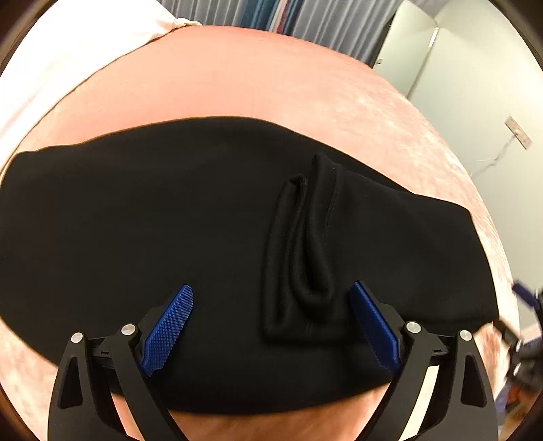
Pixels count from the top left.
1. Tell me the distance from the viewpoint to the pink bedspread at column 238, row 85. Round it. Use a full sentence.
The depth of the pink bedspread at column 238, row 85 is 30 cm.
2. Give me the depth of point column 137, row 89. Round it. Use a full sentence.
In camera coordinates, point column 137, row 89 has a depth of 25 cm.
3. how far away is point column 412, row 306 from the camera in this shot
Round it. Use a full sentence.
Point column 412, row 306 is at a depth of 13 cm.
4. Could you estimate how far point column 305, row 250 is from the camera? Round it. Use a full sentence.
From the look of it, point column 305, row 250 is 14 cm from the camera.
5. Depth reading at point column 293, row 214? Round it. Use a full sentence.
The camera is separated from point column 293, row 214 by 15 cm.
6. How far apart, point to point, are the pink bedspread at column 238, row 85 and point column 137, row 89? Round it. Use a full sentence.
A straight line from the pink bedspread at column 238, row 85 to point column 137, row 89 would be 18 cm long.
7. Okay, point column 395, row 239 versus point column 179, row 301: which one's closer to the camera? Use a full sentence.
From the camera's viewpoint, the closer of point column 395, row 239 and point column 179, row 301 is point column 179, row 301.
